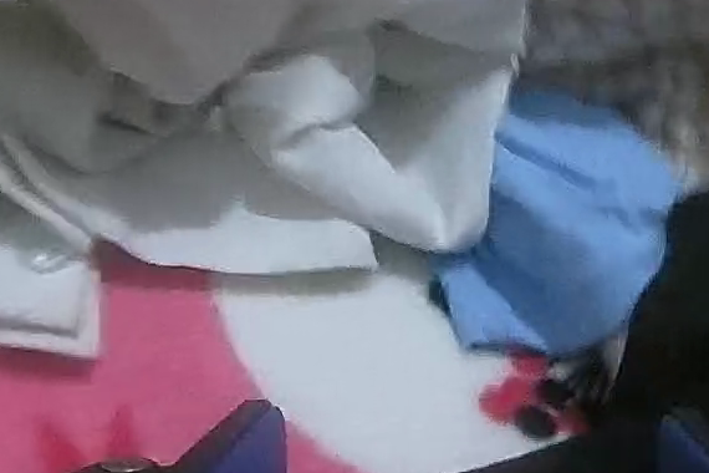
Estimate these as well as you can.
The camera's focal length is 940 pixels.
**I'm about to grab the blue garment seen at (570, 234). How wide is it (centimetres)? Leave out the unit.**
4.2

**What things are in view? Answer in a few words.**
White, blue and black cloth, patterned pink-and-white fabric, gripper tips

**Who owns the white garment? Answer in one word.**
Unknown

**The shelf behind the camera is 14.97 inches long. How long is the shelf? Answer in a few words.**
14.97 inches

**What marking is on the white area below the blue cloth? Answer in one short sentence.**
It has a cluster of red and black blotches.

